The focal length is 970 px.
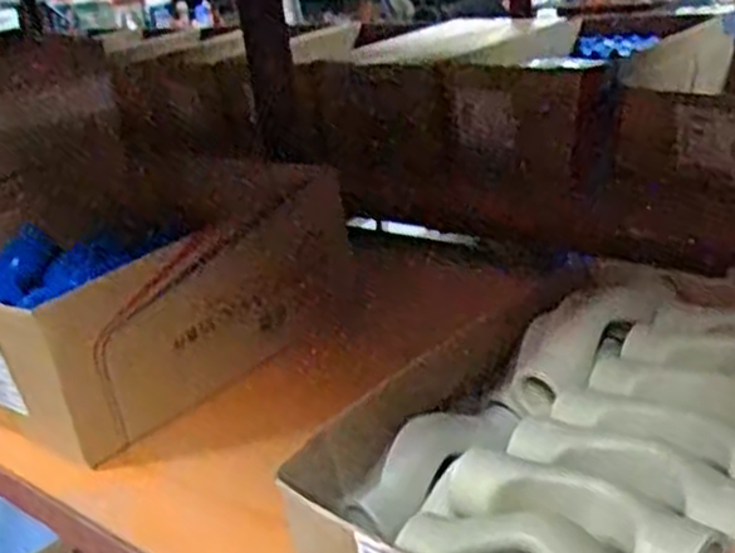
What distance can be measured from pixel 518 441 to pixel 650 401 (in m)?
0.07

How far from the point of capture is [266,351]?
75.9 cm

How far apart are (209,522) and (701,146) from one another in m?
0.61

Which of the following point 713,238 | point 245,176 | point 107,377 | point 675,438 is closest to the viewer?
point 675,438

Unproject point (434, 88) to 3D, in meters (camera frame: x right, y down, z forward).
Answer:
(0.085, -0.240, 1.251)

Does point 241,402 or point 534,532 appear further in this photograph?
point 241,402

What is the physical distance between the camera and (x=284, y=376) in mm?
767

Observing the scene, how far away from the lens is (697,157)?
0.99m

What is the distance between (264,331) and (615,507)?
41.2cm

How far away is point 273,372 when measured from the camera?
763 millimetres

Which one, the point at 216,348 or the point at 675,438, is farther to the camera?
the point at 216,348

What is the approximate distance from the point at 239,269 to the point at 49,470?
0.658ft

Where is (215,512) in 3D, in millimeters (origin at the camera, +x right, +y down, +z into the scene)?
(-120, 185, 751)

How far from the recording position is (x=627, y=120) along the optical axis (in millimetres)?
1036

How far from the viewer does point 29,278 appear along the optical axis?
0.77 metres

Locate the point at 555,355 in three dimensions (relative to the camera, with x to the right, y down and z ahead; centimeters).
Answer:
(10.0, 4.2, 51.1)

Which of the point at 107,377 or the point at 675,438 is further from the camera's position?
the point at 107,377

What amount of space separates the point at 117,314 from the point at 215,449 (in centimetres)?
13.6

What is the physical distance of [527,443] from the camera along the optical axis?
17.23 inches

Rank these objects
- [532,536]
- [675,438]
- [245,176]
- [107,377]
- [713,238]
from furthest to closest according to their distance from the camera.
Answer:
[713,238]
[245,176]
[107,377]
[675,438]
[532,536]

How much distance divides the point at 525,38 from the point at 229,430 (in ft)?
2.79

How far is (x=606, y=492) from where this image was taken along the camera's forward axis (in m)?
0.40

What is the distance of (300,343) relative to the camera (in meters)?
0.78
